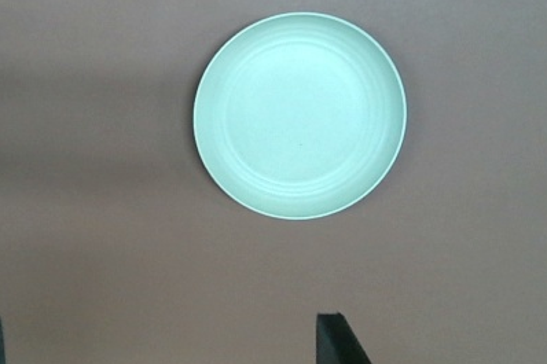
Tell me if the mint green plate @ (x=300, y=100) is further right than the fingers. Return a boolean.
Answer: true
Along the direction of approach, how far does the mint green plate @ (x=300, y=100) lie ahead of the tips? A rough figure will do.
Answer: The mint green plate @ (x=300, y=100) is 42 cm ahead.
